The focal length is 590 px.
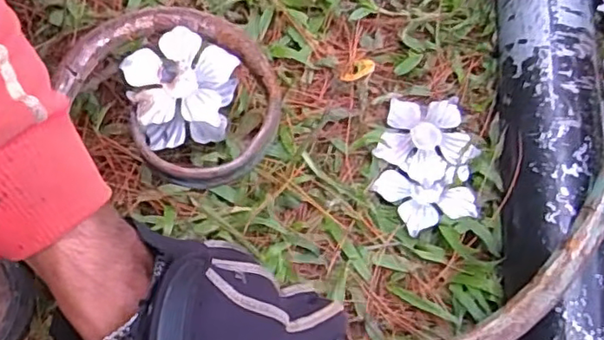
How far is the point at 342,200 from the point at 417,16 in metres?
0.182

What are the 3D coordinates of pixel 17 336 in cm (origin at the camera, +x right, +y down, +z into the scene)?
(-20.9, 12.3, 43.4)

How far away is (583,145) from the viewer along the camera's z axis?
1.408 ft

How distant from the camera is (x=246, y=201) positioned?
47.3 centimetres

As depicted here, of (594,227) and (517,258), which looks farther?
(517,258)

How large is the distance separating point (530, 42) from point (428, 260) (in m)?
0.191

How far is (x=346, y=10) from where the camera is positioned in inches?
20.88

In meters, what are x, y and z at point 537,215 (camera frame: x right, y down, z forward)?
(0.170, 0.033, 0.425)

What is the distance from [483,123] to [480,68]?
0.053 metres

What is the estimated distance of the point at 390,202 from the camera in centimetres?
47.1

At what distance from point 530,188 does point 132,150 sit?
0.316m

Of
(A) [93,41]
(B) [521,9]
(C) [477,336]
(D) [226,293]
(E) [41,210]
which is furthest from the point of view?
(B) [521,9]

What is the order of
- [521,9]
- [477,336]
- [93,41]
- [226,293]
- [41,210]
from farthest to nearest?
[521,9] → [93,41] → [477,336] → [226,293] → [41,210]

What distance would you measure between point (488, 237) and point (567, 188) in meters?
0.066

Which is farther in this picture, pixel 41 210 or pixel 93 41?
pixel 93 41

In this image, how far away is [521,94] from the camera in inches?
18.22

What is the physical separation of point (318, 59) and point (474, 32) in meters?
0.142

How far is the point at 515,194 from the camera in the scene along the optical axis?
44.7cm

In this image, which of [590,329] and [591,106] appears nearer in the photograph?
[590,329]

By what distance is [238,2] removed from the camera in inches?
21.11

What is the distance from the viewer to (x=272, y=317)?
0.311 meters

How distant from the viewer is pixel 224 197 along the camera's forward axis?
1.549 feet

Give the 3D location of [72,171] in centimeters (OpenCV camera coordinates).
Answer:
(-10.3, 0.1, 26.5)
